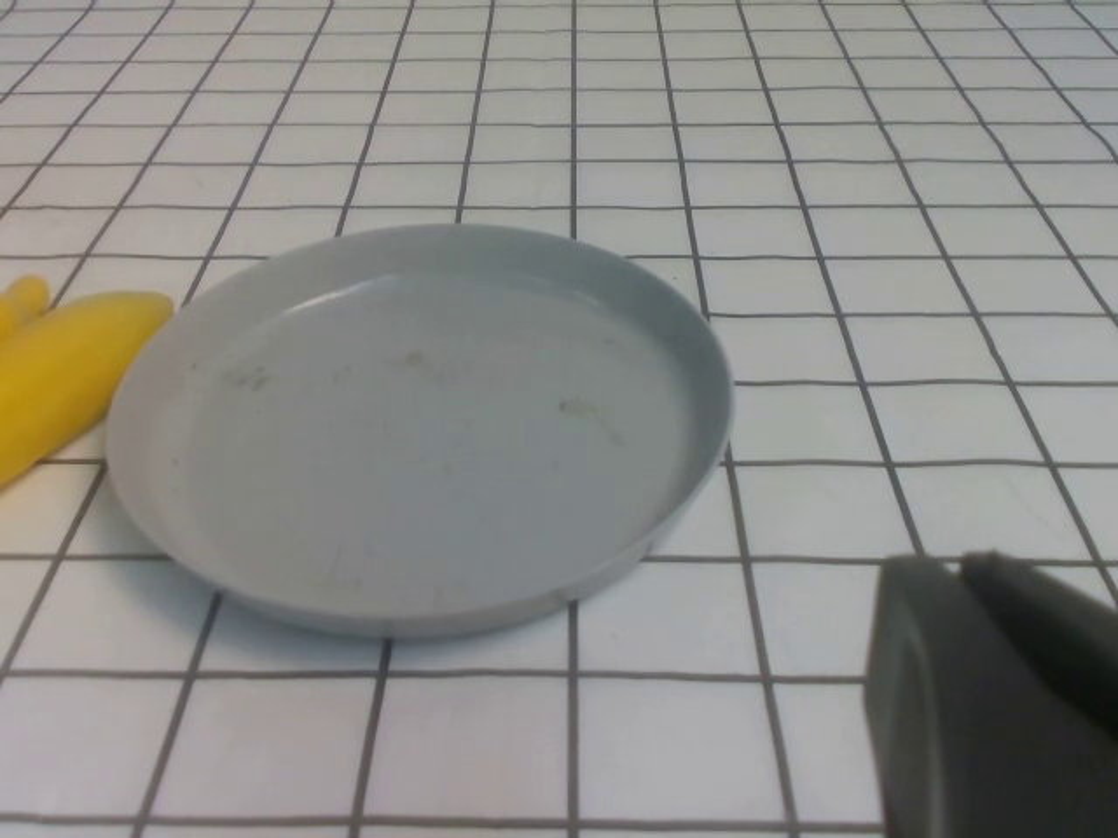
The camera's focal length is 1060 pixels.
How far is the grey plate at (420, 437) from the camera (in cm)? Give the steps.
Actual span ≈ 19.3 cm
Edges: (106, 450), (730, 413)
Span in pixels = √((730 - 106)² + (450 - 413)²) = 625 px
Depth = focal length · actual span / span in pixels = 1060 · 19.3 / 625 = 32.7 cm
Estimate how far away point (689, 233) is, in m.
0.465
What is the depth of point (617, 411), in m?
0.359
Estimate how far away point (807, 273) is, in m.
0.439
